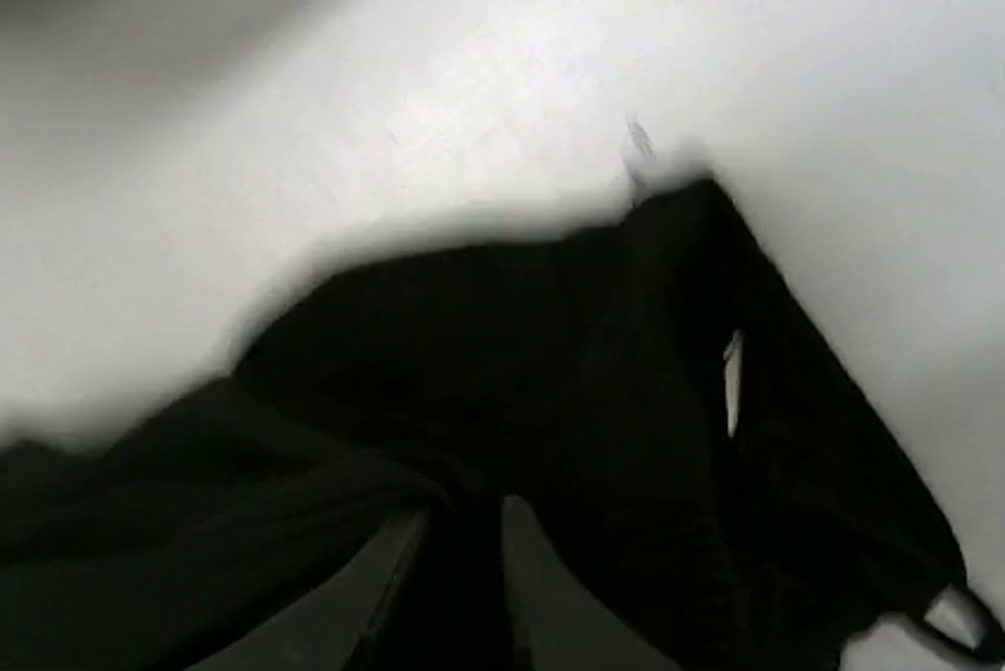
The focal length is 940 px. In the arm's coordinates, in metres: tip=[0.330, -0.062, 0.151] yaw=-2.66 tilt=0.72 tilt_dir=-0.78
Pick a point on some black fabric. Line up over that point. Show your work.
Black fabric: at (543, 368)
Where the gripper would land: (578, 402)
Gap right in the image ≈ -0.011 m
Gap up in the image ≈ 0.007 m
Image right, in the arm's axes = (cos(yaw), sin(yaw)) = (cos(-2.66), sin(-2.66)) = (-0.886, -0.463)
Image up, in the arm's axes = (-sin(yaw), cos(yaw)) = (0.463, -0.886)
Move = gap right × image right + gap up × image up = -0.011 × (-0.886, -0.463) + 0.007 × (0.463, -0.886) = (0.013, -0.001) m
Goal = tip + move = (0.330, -0.062) + (0.013, -0.001) = (0.343, -0.063) m
Distance to move = √(0.013² + (-0.001)²) = 0.013 m
Lined up before moving (within 0.02 m)? 0.013 < 0.02, so yes
